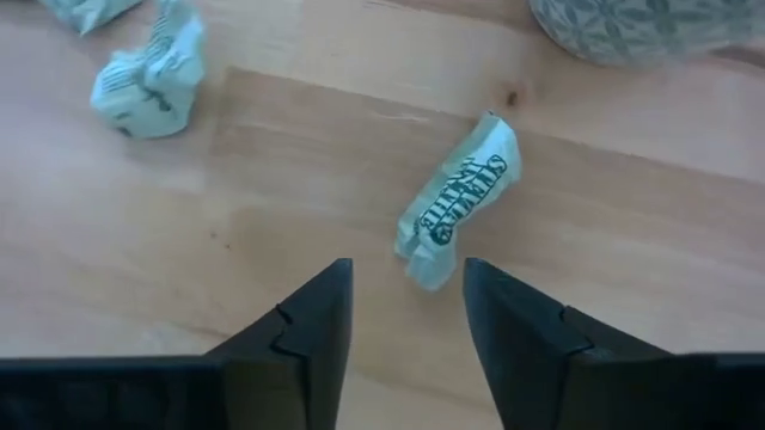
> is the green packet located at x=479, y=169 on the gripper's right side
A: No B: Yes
B
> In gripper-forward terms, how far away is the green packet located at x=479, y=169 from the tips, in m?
0.015 meters
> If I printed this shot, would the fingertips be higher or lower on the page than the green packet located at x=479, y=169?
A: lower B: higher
A
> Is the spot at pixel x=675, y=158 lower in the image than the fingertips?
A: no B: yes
A
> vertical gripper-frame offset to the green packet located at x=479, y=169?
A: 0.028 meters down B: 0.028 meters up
B
